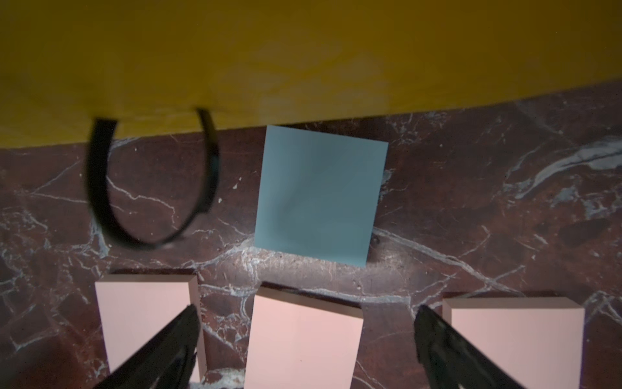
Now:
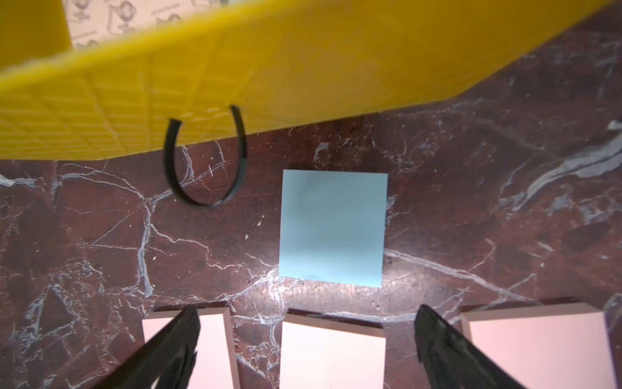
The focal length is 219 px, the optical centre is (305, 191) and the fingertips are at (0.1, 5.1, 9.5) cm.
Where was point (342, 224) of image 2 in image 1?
[330, 196]
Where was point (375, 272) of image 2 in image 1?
[360, 252]
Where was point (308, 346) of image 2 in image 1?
[281, 323]
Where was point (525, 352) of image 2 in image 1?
[501, 341]
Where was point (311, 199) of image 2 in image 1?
[297, 165]
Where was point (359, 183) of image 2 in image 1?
[354, 151]
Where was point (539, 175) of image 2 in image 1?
[551, 163]
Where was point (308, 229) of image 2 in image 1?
[292, 197]
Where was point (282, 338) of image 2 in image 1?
[253, 311]
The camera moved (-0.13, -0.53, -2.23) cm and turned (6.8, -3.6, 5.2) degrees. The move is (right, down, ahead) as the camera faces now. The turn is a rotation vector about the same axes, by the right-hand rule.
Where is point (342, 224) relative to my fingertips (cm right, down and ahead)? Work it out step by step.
In image 1: (330, 196)
Lens distortion: small
With the camera's turn undone = (330, 196) rotated by (-6.8, 3.6, -5.2) degrees = (346, 219)
Parallax in y = 219 − 224 = -5 px, too small to triangulate
Depth by eye ≈ 16.4 cm
Right of the camera ≈ 2.8 cm
Down from the camera ≈ 2.3 cm
Offset = (right, down, depth) − fingertips = (2.8, 2.3, 16.4) − (0.1, 5.1, 9.5) = (2.7, -2.8, 6.9) cm
Is that point where the fingertips would close? no
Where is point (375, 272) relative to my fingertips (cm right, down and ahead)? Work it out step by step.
In image 1: (360, 252)
Lens distortion: small
With the camera's turn undone = (360, 252) rotated by (-6.8, 3.6, -5.2) degrees = (384, 276)
Parallax in x = 384 − 375 = 9 px, too small to triangulate
Depth by eye ≈ 16.0 cm
Right of the camera ≈ 5.1 cm
Down from the camera ≈ 5.6 cm
Offset = (right, down, depth) − fingertips = (5.1, 5.6, 16.0) − (0.1, 5.1, 9.5) = (5.0, 0.5, 6.5) cm
Is that point where the fingertips would close? no
